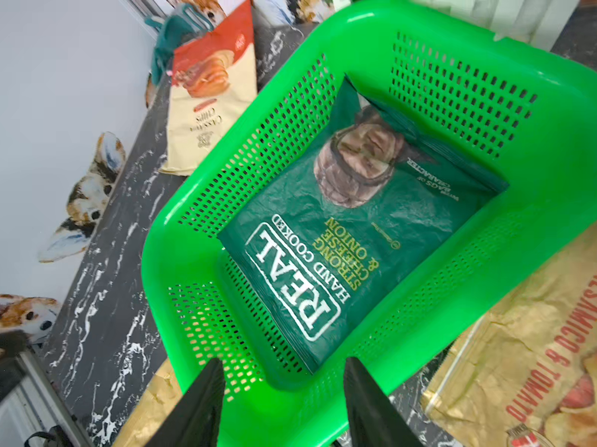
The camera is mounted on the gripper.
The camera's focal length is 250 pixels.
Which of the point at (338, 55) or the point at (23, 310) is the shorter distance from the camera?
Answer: point at (338, 55)
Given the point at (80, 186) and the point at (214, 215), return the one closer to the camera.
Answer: point at (214, 215)
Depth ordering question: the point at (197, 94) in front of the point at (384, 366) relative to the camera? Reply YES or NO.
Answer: NO
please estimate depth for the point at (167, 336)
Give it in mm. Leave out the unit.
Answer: 243
